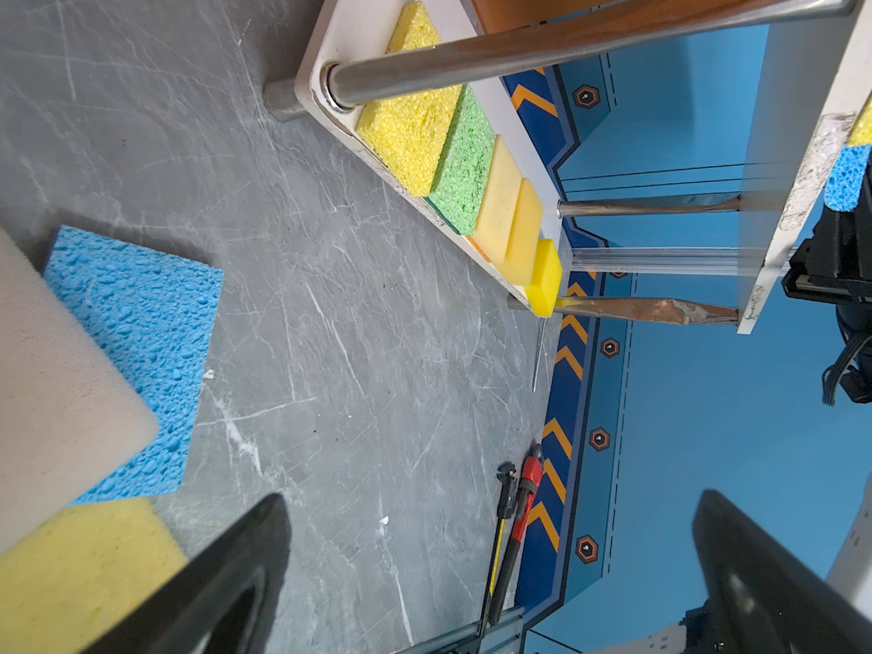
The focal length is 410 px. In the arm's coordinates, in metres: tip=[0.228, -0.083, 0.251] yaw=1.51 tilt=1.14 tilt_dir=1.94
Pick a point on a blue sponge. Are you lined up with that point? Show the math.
Blue sponge: pixel (141, 296)
Where the gripper would land if lowered straight down: (98, 391)
Error right in the picture ≈ 0.032 m
Error up in the picture ≈ 0.034 m
Picture right, in the arm's axes = (cos(yaw), sin(yaw)) = (cos(1.51), sin(1.51)) = (0.061, 0.998)
Picture up, in the arm's axes = (-sin(yaw), cos(yaw)) = (-0.998, 0.061)
Move = error right × picture right + error up × picture up = 0.032 × (0.061, 0.998) + 0.034 × (-0.998, 0.061) = (-0.032, 0.034) m
New position = tip + move = (0.228, -0.083) + (-0.032, 0.034) = (0.196, -0.049) m
Distance to move = √((-0.032)² + 0.034²) = 0.047 m
Lined up (within 0.02 m)? 0.047 ≥ 0.02, so no
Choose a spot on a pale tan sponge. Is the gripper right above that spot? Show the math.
Pale tan sponge: pixel (36, 422)
Where the gripper would land if lowered straight down: (98, 391)
Error right in the picture ≈ -0.019 m
Error up in the picture ≈ -0.007 m
Picture right, in the arm's axes = (cos(yaw), sin(yaw)) = (cos(1.51), sin(1.51)) = (0.061, 0.998)
Picture up, in the arm's axes = (-sin(yaw), cos(yaw)) = (-0.998, 0.061)
Move = error right × picture right + error up × picture up = -0.019 × (0.061, 0.998) + (-0.007) × (-0.998, 0.061) = (0.006, -0.019) m
New position = tip + move = (0.228, -0.083) + (0.006, -0.019) = (0.234, -0.102) m
Distance to move = √(0.006² + (-0.019)²) = 0.01992 m
Lined up (within 0.02 m)? 0.01992 < 0.02, so yes
